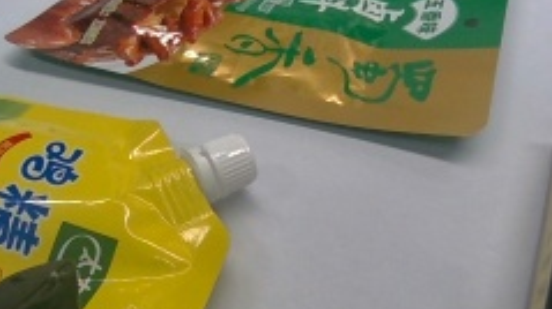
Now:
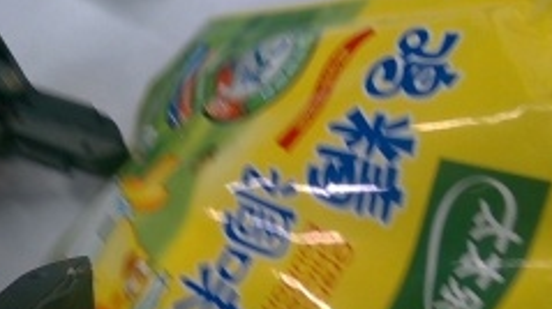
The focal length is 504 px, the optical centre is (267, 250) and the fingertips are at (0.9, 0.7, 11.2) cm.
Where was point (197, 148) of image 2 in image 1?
out of view
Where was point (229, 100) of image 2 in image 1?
out of view
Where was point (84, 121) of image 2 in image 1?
out of view
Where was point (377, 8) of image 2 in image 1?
[35, 115]
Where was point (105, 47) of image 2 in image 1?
out of view
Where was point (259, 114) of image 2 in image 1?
out of view
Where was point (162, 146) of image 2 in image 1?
out of view
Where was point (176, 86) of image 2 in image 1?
out of view
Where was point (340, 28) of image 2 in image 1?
[6, 123]
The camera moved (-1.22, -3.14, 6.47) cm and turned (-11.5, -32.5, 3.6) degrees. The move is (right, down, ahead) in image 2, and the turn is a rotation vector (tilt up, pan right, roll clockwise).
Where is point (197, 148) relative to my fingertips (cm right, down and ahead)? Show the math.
In image 1: out of view, so can't triangulate
Estimated depth ≈ 14.1 cm
Right of the camera = (x − centre x) × depth / focal length = (197 − 267) × 14.1 / 504 = -2.0 cm
Down from the camera = (y − centre y) × depth / focal length = (148 − 250) × 14.1 / 504 = -2.9 cm
Offset = (right, down, depth) − fingertips = (-2.0, -2.9, 14.1) − (0.9, 0.7, 11.2) = (-2.9, -3.6, 2.9) cm
Would closing now pinch that exact spot? no
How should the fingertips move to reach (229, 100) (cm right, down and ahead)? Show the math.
In image 1: out of view, so can't triangulate
Estimated depth ≈ 14.3 cm
Right of the camera = (x − centre x) × depth / focal length = (229 − 267) × 14.3 / 504 = -1.1 cm
Down from the camera = (y − centre y) × depth / focal length = (100 − 250) × 14.3 / 504 = -4.3 cm
Offset = (right, down, depth) − fingertips = (-1.1, -4.3, 14.3) − (0.9, 0.7, 11.2) = (-2.0, -5.0, 3.1) cm
Would closing now pinch that exact spot? no
